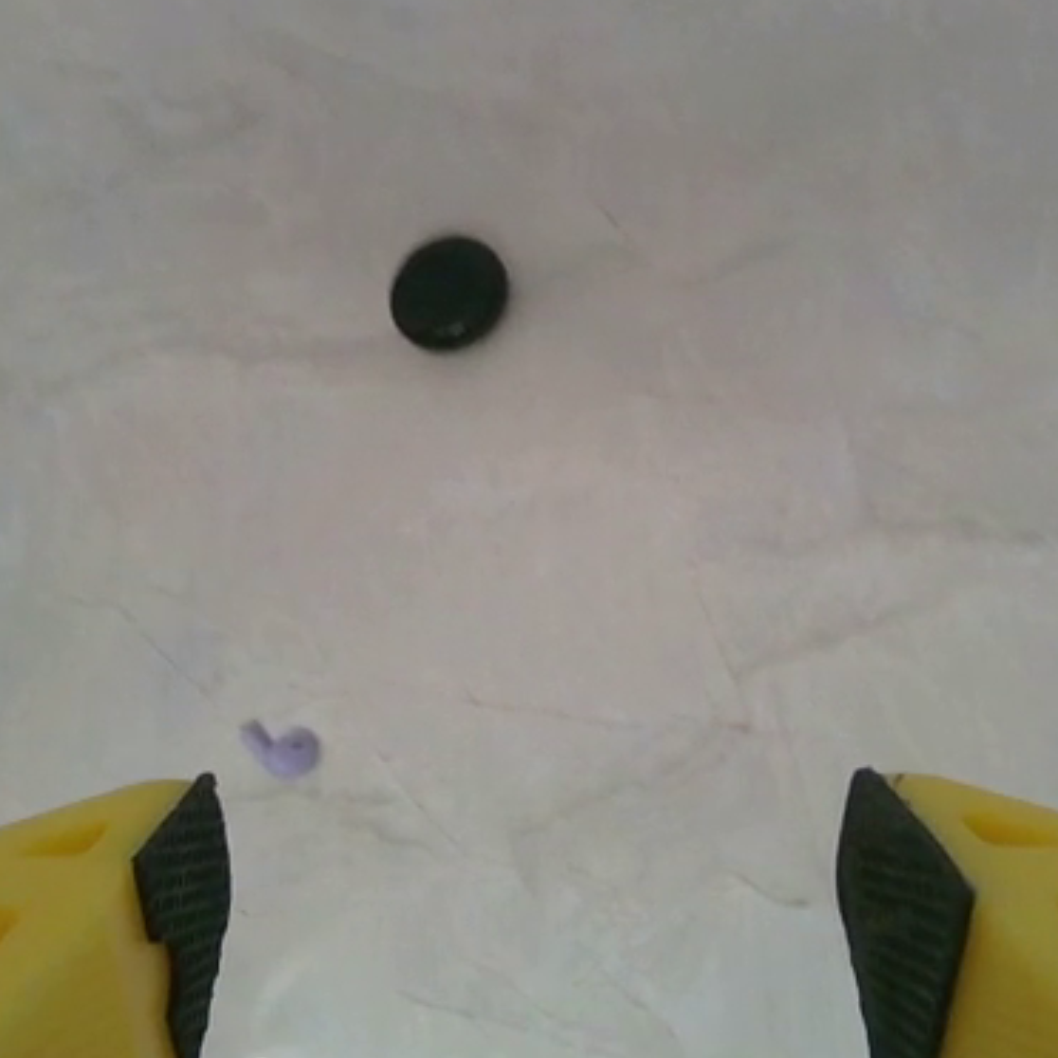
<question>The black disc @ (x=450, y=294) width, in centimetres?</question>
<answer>4.8 cm wide.</answer>
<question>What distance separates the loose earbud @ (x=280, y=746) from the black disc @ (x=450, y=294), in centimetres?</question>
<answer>Estimated: 18.5 cm.</answer>
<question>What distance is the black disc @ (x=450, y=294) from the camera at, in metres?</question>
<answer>It's roughly 0.441 m from the lens.</answer>
